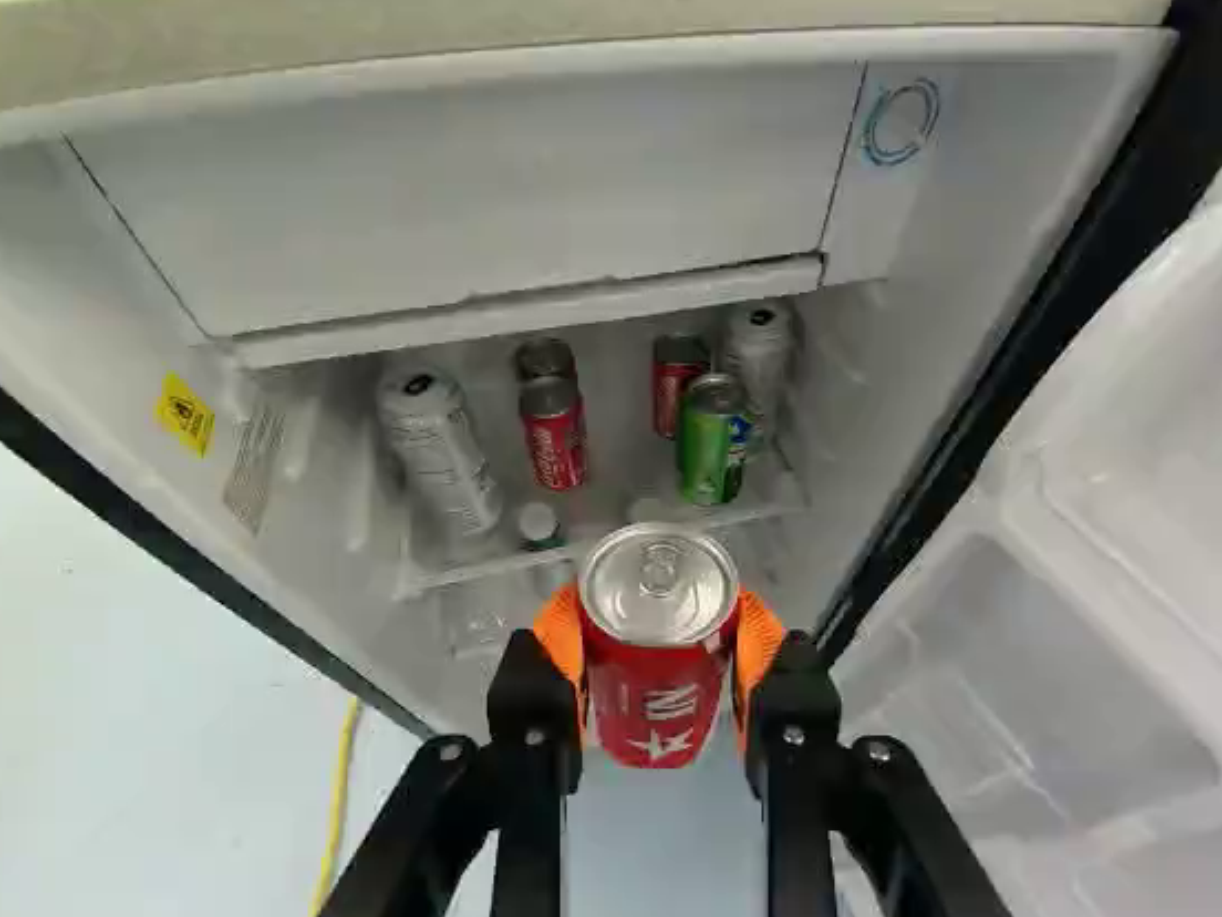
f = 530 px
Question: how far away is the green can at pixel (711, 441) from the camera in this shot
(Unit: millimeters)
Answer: about 455 millimeters

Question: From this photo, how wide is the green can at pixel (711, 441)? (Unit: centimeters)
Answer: about 6.4 centimeters

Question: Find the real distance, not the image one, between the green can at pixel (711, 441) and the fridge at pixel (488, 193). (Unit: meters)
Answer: about 0.262 meters

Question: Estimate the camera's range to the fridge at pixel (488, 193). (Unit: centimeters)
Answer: about 23.6 centimeters

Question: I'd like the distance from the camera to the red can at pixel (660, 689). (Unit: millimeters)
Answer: about 182 millimeters

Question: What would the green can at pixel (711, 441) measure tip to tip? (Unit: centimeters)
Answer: about 12.5 centimeters

